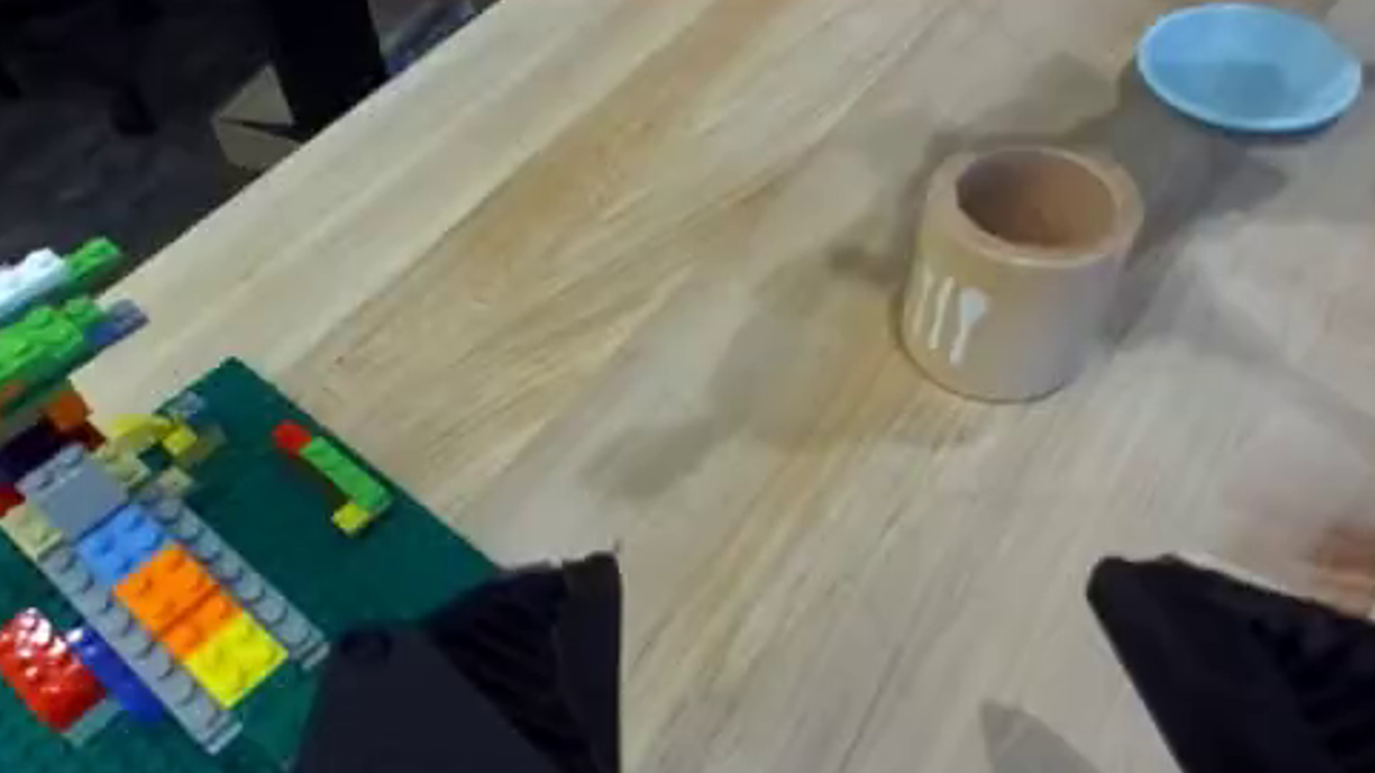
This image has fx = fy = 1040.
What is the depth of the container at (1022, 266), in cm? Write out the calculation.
Physical size ≈ 7.7 cm
Opposite edges: (969, 398), (1053, 146)
Size in pixels = √((1053 − 969)² + (398 − 146)²) = 266 px
Distance = focal length × physical size / size in pixels = 1040 × 7.7 / 266 = 30.1 cm
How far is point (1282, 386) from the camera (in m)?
0.32
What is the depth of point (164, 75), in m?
2.02
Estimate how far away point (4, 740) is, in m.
0.28
